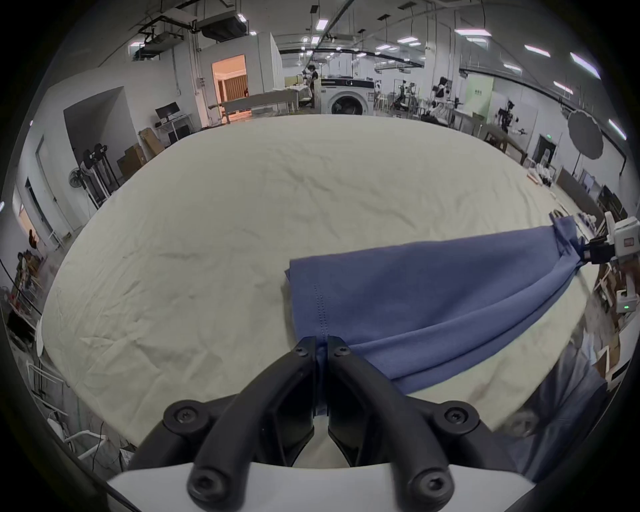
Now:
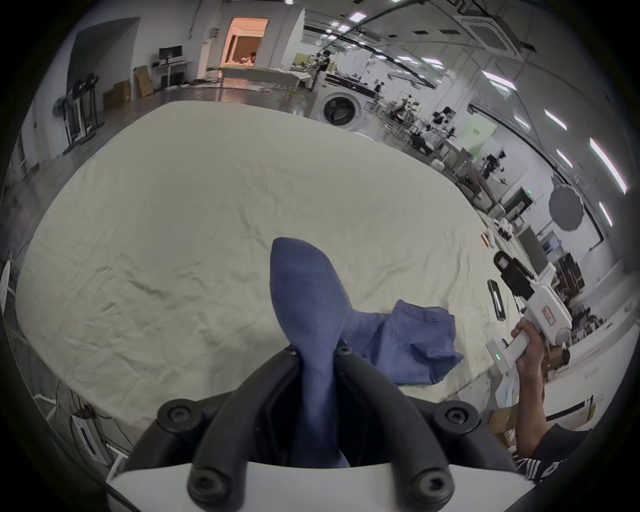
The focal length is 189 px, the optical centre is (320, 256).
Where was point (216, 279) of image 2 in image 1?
[272, 225]
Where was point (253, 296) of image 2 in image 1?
[326, 233]
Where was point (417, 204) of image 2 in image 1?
[458, 151]
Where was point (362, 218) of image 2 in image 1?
[415, 161]
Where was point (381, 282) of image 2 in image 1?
[465, 207]
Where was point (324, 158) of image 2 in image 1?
[353, 130]
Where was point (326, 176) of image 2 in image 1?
[362, 139]
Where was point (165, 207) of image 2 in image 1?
[202, 188]
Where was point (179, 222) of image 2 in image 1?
[218, 193]
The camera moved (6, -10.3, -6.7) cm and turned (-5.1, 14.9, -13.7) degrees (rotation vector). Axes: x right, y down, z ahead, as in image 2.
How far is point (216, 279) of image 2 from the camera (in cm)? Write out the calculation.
Match in image 1: (272, 225)
Lens distortion: too large to triangulate
Estimated depth: about 24.8 cm
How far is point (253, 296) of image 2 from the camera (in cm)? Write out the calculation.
Match in image 1: (326, 233)
Lens distortion: small
With the camera's turn undone = (326, 233) rotated by (5.1, -14.9, 13.7) degrees = (284, 211)
Parallax in y = 211 - 296 = -85 px
Pixels from centre = 211 - 256 = -45 px
Depth = (focal length * move down - pixels from centre * move ahead) / parallax = (189 * (-10.3) - (-45) * (-6.7)) / (-85) = (-1946.7 - 301.5) / (-85) = -2248.2 / (-85) = 26.4 cm
